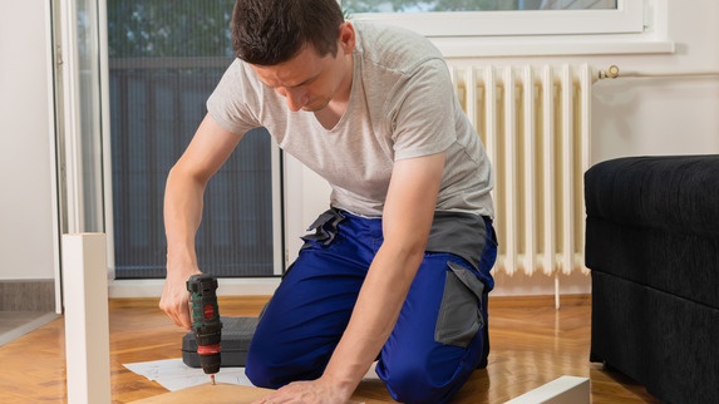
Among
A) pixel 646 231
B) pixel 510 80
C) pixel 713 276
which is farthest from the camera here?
pixel 510 80

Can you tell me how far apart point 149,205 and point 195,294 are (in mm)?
2067

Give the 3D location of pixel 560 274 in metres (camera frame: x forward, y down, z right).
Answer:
(3.16, 0.27, 0.76)

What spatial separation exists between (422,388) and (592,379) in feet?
1.68

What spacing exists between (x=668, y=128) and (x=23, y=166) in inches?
96.3

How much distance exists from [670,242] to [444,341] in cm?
47

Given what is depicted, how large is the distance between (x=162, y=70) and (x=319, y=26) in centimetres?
208

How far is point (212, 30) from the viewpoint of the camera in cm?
331

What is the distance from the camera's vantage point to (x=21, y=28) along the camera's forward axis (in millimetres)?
3099

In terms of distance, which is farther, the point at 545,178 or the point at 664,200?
the point at 545,178

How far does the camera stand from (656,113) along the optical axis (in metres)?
3.15

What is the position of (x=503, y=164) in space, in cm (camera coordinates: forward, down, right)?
(304, -13, 52)

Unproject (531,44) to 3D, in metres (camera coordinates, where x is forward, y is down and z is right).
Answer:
(3.13, -0.58, 0.63)

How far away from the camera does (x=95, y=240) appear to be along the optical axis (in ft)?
4.40

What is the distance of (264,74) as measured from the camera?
1.37 meters

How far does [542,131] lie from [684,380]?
1660 millimetres

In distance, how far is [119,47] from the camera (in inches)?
130

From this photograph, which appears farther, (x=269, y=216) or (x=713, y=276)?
(x=269, y=216)

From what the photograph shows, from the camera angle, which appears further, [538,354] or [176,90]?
[176,90]

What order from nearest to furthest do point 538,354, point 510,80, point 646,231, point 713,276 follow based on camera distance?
1. point 713,276
2. point 646,231
3. point 538,354
4. point 510,80

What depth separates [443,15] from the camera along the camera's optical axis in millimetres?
3188

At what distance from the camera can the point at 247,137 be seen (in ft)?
11.0

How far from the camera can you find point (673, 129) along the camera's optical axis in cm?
316
